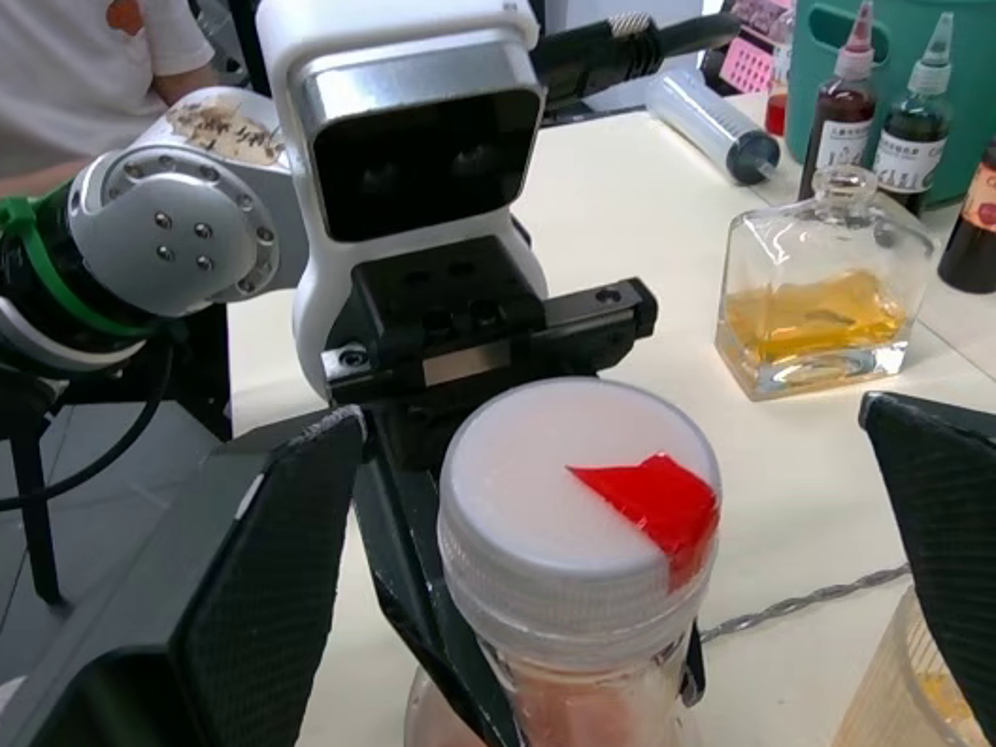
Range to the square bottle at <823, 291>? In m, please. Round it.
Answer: 0.38 meters.
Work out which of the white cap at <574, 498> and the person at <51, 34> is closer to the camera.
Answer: The white cap.
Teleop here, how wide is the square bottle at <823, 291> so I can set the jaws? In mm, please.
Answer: 121 millimeters.
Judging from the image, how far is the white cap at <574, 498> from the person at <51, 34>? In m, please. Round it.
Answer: 1.06 meters.
